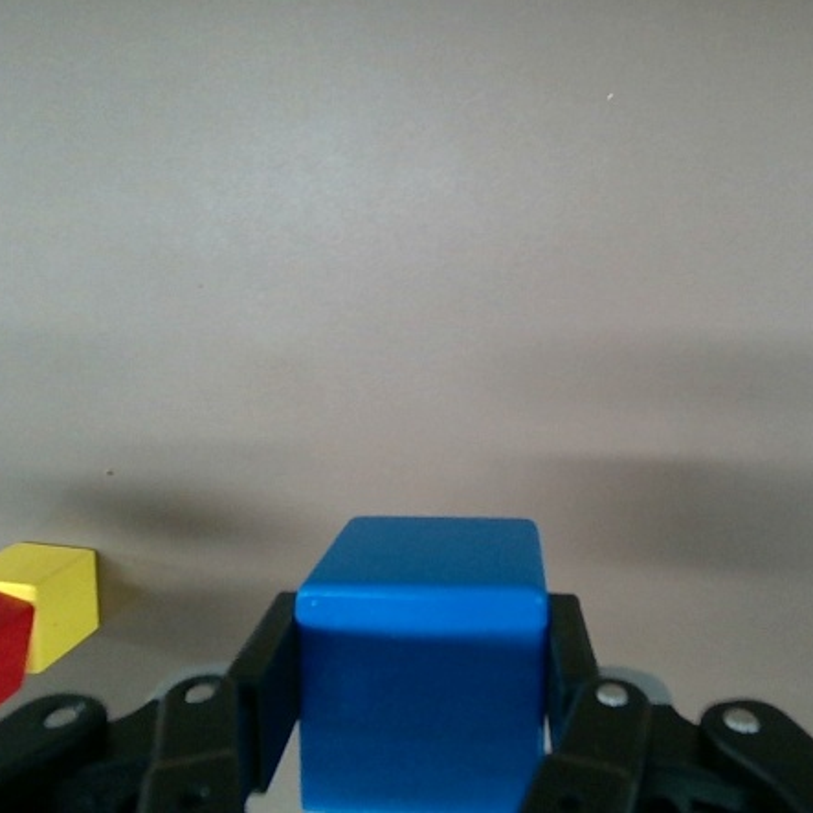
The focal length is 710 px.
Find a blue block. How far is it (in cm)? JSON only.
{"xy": [419, 612], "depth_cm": 13.7}
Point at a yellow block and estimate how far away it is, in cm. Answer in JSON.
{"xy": [55, 579], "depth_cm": 37.3}
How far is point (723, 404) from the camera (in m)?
0.346
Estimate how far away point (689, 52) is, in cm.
32.3
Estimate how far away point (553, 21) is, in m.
0.328
